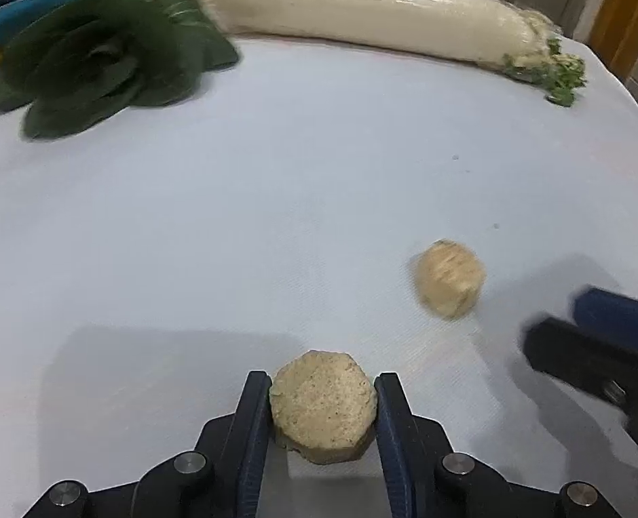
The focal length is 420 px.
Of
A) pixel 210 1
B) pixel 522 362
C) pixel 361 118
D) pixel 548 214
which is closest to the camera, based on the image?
pixel 522 362

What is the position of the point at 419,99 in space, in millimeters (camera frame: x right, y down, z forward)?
(66, -107, 259)

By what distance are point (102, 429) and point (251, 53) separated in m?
0.262

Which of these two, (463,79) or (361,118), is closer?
(361,118)

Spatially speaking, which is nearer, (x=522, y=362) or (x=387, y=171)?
(x=522, y=362)

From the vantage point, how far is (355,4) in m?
0.269

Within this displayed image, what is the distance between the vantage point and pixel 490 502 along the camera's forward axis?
63mm

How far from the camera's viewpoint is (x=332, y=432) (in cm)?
10.0

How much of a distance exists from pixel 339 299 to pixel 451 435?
0.209 ft

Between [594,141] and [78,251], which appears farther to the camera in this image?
[594,141]

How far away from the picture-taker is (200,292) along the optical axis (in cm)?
14.9

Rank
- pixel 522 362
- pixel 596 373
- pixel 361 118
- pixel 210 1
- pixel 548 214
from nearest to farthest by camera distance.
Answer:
pixel 596 373
pixel 522 362
pixel 548 214
pixel 361 118
pixel 210 1

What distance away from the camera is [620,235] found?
0.205 metres

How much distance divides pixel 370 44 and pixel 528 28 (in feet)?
0.453

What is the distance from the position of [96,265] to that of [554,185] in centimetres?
24.7

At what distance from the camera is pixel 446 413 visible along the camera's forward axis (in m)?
0.130

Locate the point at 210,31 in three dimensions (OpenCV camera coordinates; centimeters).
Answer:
(-7.2, -15.4, 24.4)

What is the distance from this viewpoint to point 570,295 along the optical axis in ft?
0.557

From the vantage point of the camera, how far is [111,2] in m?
0.180

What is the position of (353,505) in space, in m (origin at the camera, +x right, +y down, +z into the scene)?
(0.010, 0.073, 0.109)

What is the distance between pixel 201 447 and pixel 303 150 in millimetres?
158

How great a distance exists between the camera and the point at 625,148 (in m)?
0.281

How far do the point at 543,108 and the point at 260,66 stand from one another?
8.74 inches
